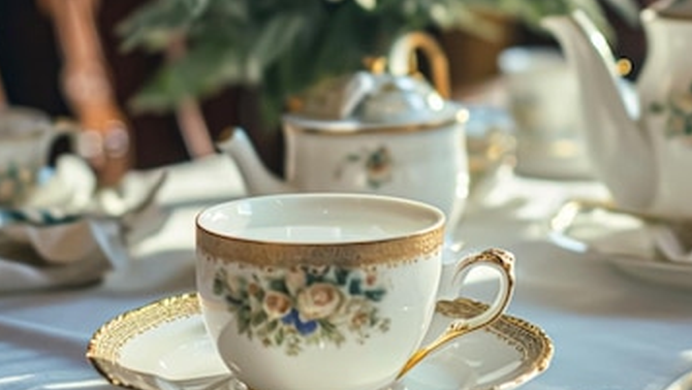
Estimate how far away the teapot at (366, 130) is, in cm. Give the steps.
Opposite edges: (219, 146), (467, 146)
Real size ≈ 17.4 cm
Apparent size = 467 − 219 = 248 px
Focal length ≈ 1450 px
Distance = focal length × real size / apparent size = 1450 × 17.4 / 248 = 101.7 cm
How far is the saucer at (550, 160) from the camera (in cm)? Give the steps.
Opposite edges: (516, 157), (590, 159)
Real size ≈ 7.3 cm
Apparent size = √((590 − 516)² + (159 − 157)²) = 74 px
Distance = focal length × real size / apparent size = 1450 × 7.3 / 74 = 143.0 cm
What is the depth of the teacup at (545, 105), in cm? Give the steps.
Opposite edges: (534, 47), (556, 178)
Real size ≈ 13.6 cm
Apparent size = √((556 − 534)² + (178 − 47)²) = 133 px
Distance = focal length × real size / apparent size = 1450 × 13.6 / 133 = 148.3 cm
